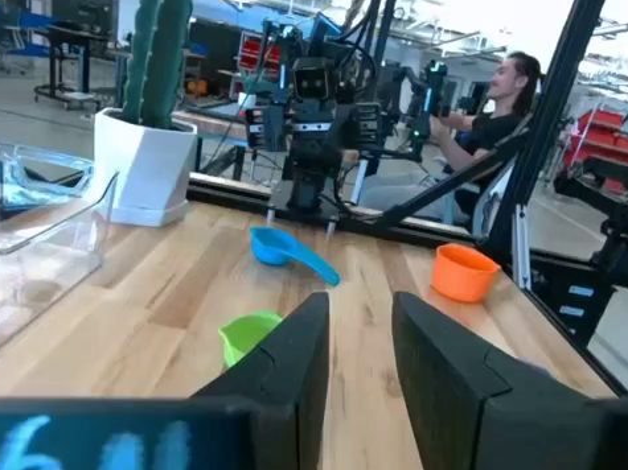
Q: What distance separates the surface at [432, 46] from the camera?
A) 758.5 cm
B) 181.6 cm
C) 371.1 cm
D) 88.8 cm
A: C
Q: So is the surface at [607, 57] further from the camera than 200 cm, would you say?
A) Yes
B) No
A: A
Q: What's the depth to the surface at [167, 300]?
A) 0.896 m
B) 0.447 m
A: B
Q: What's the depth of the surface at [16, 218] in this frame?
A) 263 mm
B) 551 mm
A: B
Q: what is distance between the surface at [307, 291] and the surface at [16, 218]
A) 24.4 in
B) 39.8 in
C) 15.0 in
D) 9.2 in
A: C
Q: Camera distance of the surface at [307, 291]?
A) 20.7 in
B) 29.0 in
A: A
